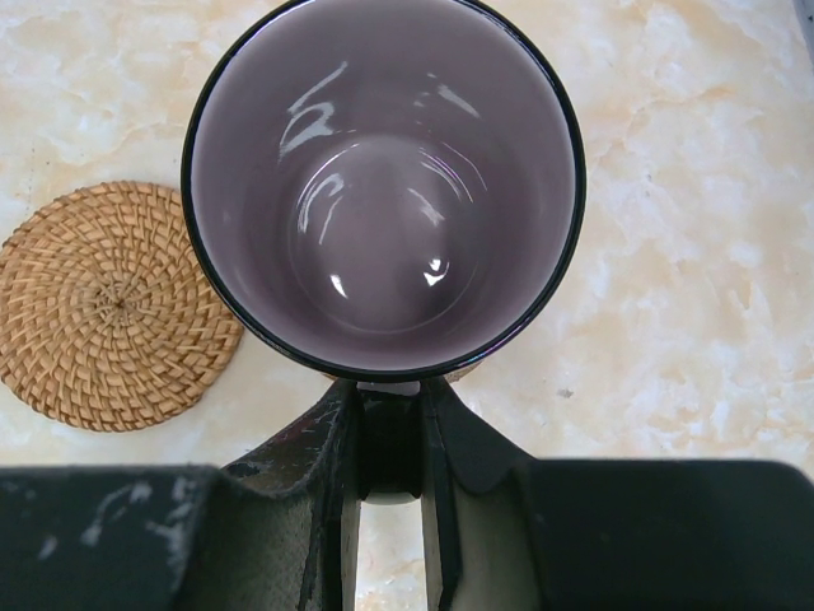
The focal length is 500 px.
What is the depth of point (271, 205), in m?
0.136
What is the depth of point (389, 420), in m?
0.107
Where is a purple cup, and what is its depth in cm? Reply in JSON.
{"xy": [383, 172], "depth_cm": 14.8}
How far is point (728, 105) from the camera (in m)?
0.254
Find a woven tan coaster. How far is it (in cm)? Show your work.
Position in the image: (117, 331)
Edges: (50, 203), (155, 423)
Apparent size = sqrt((155 - 50)^2 + (423 - 203)^2) = 244 px
Real size: about 10.6 cm
Distance = focal length * real size / apparent size = 500 * 10.6 / 244 = 21.7 cm
